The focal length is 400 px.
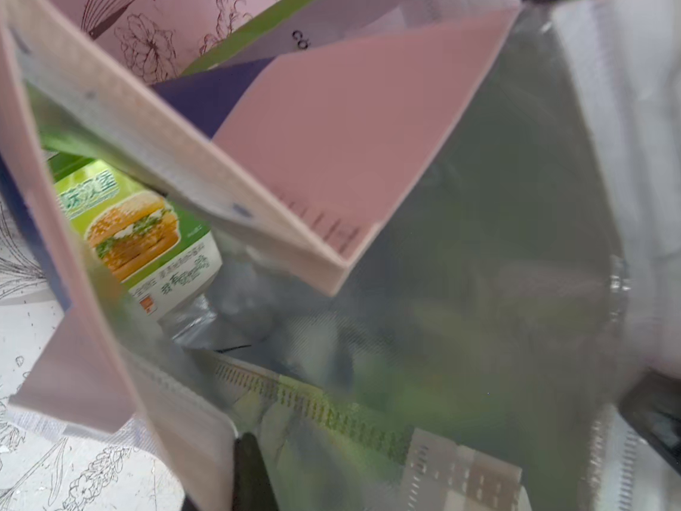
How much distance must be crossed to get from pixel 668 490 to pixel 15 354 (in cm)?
33.7

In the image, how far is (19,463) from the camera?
249 millimetres

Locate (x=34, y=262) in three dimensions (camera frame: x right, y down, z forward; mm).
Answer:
(-223, 6, 250)

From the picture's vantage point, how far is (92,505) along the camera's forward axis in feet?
0.95

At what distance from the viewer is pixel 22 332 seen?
24.6cm

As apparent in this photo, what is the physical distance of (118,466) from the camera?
305 mm

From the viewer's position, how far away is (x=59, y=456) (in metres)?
0.27

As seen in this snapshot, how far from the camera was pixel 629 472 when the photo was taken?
6.48 inches

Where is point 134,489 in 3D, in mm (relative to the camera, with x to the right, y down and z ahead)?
(-173, 186, 318)

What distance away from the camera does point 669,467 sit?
0.16m

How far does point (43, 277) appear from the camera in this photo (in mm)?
255

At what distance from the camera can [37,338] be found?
0.832ft

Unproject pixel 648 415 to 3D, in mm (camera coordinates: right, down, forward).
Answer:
(87, 43, 152)
